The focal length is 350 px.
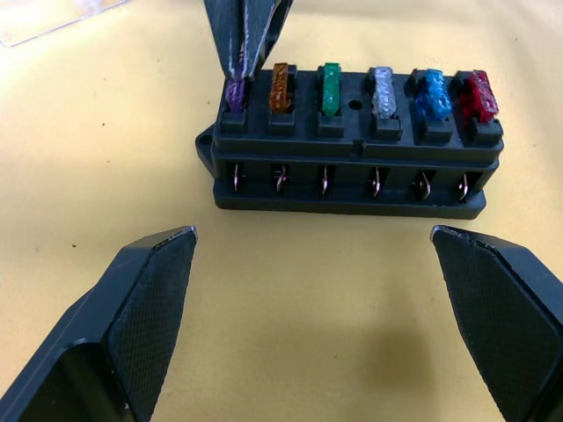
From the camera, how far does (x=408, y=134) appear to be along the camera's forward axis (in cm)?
10.7

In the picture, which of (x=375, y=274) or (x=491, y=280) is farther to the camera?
(x=375, y=274)

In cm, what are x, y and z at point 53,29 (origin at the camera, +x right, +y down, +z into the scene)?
(-11.8, -9.2, 17.9)

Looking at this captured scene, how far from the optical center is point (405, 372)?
9.5cm

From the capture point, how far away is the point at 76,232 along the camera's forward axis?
0.117 m

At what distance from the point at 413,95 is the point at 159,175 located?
0.312 ft

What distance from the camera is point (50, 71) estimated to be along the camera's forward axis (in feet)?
0.530

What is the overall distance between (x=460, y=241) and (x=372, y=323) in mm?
35

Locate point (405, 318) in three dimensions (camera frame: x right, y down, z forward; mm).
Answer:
(37, 33, 103)

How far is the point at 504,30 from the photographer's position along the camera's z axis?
18.6cm

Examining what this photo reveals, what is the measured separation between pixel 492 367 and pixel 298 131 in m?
0.077

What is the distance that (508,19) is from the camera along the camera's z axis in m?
0.192

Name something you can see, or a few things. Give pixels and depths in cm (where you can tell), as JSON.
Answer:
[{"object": "clear cover", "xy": [53, 18]}, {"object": "purple fuse", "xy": [235, 92], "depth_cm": 10.3}]

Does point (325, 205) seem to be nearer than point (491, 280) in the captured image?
No

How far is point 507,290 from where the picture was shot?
6.8 centimetres

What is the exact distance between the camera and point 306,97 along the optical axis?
11.4 centimetres

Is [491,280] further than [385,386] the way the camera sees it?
No
